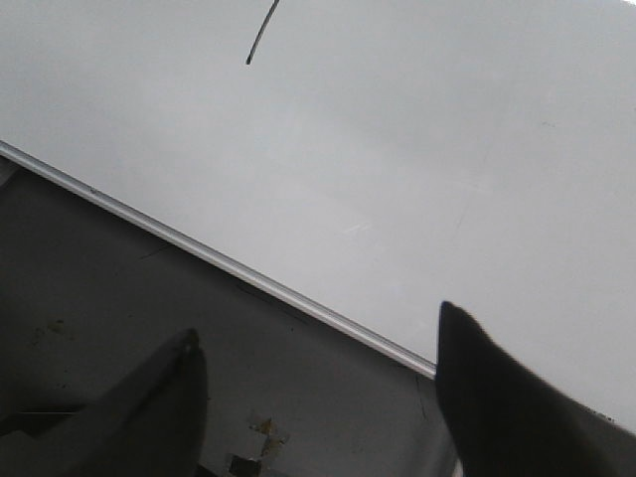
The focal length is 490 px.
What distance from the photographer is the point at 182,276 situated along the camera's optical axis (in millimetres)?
1244

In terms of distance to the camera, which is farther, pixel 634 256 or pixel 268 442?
pixel 268 442

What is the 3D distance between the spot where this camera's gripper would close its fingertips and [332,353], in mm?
1116

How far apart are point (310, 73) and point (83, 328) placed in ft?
3.35

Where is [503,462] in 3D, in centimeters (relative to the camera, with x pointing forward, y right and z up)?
(8.2, 3.1, -3.9)

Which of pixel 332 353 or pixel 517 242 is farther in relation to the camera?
pixel 332 353

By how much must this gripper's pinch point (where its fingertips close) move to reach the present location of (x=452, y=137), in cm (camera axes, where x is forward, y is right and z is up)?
(26.0, 10.3, 10.0)

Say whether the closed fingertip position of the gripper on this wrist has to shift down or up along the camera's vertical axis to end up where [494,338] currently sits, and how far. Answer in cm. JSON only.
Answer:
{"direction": "down", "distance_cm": 6.7}

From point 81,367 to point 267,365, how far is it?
0.42 m

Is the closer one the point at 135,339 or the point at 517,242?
the point at 517,242

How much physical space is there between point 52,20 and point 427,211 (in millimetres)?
387

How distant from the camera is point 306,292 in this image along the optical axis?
489 mm

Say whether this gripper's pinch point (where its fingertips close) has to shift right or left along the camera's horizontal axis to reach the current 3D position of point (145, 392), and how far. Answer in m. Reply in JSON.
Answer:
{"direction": "left", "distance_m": 0.032}

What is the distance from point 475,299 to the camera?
1.401 ft

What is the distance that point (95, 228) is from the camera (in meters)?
1.28

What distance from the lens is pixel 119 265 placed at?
124.6 cm

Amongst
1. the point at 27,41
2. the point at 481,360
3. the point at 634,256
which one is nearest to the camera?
the point at 481,360

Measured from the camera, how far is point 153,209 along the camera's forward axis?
0.52 meters

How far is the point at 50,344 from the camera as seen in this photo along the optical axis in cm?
115.3

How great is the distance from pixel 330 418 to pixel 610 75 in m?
0.99

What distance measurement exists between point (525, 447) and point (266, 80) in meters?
0.38

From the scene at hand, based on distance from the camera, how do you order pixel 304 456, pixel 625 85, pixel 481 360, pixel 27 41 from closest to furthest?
pixel 481 360
pixel 625 85
pixel 27 41
pixel 304 456

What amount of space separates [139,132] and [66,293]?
886 mm

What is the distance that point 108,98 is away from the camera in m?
0.48

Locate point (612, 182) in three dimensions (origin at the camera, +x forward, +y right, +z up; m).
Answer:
(0.350, 0.211, 0.032)

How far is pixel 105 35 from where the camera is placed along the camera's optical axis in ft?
1.47

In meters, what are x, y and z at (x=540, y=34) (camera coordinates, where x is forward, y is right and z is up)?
(0.328, 0.149, 0.128)
